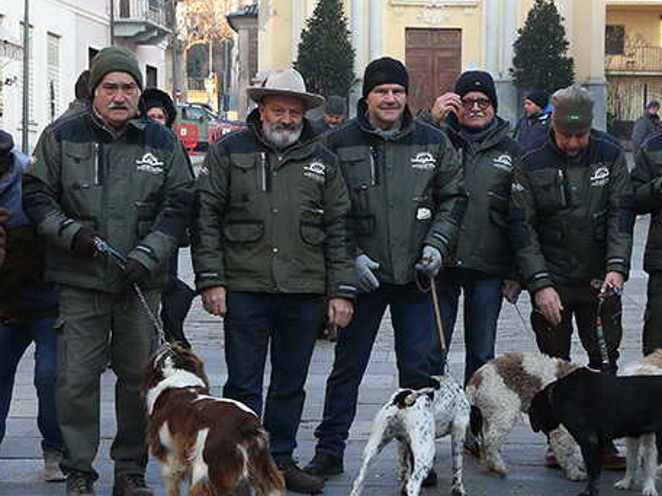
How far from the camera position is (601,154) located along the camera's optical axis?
311 inches

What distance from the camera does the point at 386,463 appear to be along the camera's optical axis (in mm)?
8126

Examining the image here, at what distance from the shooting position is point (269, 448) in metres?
6.50

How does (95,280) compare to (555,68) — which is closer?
(95,280)

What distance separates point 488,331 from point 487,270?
0.44m

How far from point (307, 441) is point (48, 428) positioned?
5.16ft

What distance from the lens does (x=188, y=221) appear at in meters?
7.18

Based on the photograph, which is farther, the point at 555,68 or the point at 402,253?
the point at 555,68

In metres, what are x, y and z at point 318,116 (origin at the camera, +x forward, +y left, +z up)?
(9.13, 0.07, 0.79)

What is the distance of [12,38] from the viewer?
3651 cm

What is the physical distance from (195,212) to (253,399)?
96cm

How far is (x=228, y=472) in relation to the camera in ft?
19.9

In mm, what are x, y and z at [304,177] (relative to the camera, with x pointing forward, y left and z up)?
(7218, 126, 335)

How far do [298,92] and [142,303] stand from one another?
1.24m

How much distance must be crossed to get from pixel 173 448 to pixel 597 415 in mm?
1957

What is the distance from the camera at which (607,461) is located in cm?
774

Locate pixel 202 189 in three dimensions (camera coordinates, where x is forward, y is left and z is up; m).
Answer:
(7.21, 0.61, 0.28)

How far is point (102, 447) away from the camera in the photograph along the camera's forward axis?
27.2ft

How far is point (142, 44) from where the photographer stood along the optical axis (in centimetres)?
5008

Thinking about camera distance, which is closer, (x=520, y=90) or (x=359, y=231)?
(x=359, y=231)

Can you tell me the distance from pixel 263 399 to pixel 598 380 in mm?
2110
